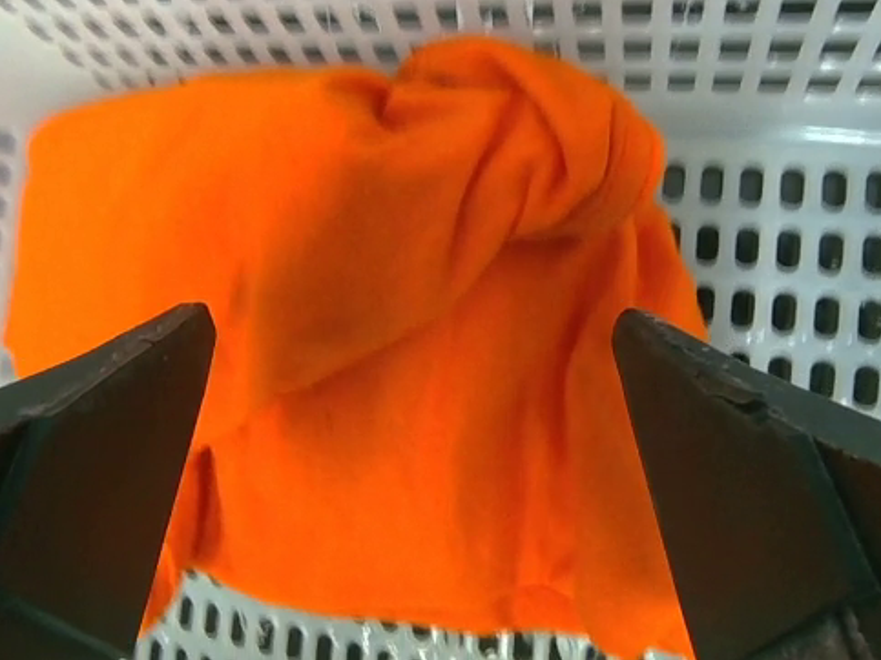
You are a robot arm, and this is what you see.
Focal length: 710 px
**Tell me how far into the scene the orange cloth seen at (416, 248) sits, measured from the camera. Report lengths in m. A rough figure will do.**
The orange cloth sits 0.15m from the camera.

